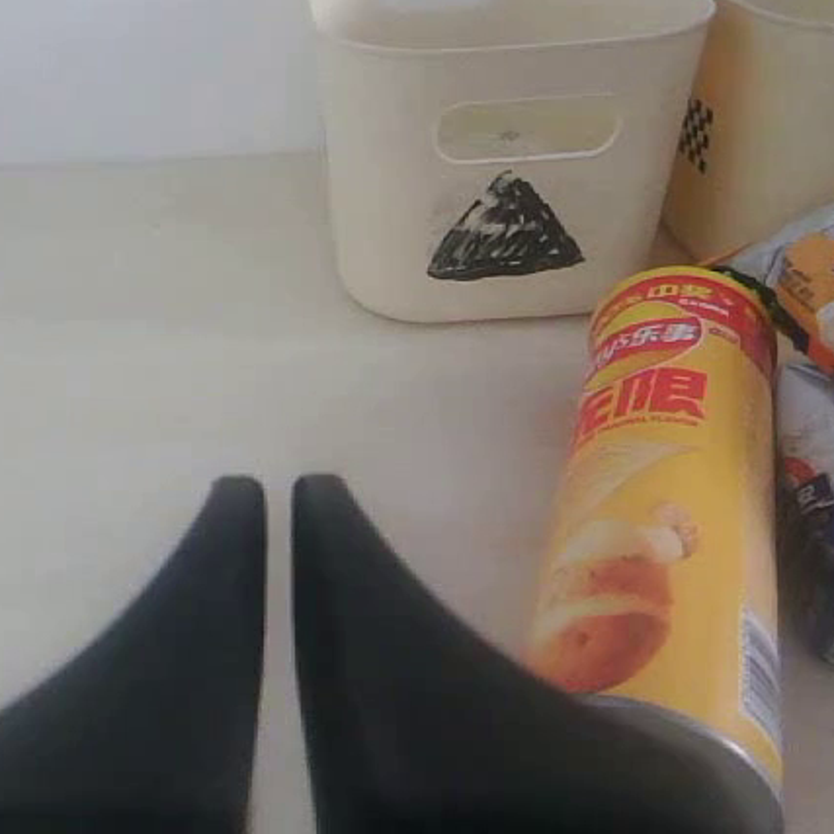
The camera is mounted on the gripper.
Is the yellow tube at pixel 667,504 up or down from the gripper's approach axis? down
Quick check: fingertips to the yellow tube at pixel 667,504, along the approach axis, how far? 0.134 m
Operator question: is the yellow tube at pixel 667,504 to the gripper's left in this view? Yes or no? no
